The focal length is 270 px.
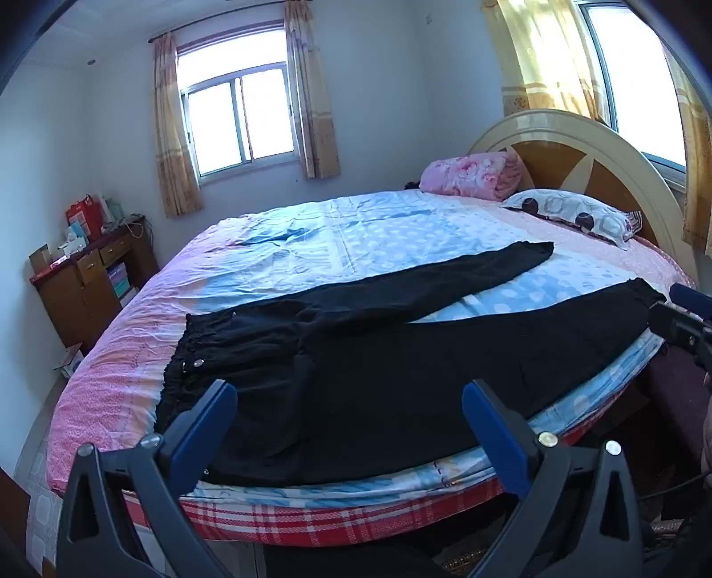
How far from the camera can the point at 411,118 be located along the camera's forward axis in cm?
207.4

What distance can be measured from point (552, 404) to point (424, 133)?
2.636 metres

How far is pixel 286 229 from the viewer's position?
3.259 ft

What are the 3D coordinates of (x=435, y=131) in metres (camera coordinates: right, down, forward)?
(0.811, -1.594, 2.046)

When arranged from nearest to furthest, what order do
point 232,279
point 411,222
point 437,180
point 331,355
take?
point 331,355 < point 232,279 < point 411,222 < point 437,180

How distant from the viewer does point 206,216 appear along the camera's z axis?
6.990 feet

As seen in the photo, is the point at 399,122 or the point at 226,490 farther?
the point at 399,122

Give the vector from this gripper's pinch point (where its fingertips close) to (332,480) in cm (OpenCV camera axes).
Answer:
(-1.5, 14.3, 10.2)

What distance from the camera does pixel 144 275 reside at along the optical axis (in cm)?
189.7

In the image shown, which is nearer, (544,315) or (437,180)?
(544,315)

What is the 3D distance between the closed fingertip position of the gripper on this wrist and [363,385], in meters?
0.202

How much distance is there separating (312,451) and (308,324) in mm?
188

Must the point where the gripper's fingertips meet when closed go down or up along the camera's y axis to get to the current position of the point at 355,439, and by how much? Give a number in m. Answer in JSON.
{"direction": "down", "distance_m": 0.110}

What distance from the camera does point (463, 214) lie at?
931mm

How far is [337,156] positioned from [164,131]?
1.592 m

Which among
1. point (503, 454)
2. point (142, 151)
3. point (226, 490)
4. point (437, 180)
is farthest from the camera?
point (142, 151)

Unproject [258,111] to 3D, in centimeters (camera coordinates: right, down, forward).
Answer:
(-80.0, -172.3, 189.4)

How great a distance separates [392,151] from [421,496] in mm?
2574

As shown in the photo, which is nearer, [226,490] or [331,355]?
[226,490]

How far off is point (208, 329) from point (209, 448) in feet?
1.365

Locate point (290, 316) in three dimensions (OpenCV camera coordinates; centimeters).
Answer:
(-9.8, 2.1, 46.1)

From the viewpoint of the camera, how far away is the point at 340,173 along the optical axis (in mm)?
2198

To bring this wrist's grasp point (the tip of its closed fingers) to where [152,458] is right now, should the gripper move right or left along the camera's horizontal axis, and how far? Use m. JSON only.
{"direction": "left", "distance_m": 0.057}

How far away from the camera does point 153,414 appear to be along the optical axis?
11.73 inches

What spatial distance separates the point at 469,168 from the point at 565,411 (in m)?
1.381

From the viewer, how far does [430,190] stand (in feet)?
4.668

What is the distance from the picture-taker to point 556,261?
51.2 centimetres
